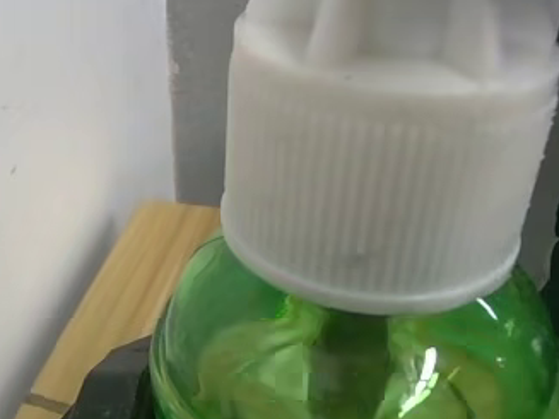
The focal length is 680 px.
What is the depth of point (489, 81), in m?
0.052
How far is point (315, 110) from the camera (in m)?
0.053
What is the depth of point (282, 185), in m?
0.056
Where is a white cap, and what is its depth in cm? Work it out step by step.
Location: (399, 60)
Edge pixels: (231, 71), (550, 121)
Size in the image = sqrt((550 - 231)**2 + (121 - 71)**2) = 323 px
Actual size ~ 2.7 cm
Depth = focal length * actual size / size in the image = 680 * 2.7 / 323 = 5.7 cm
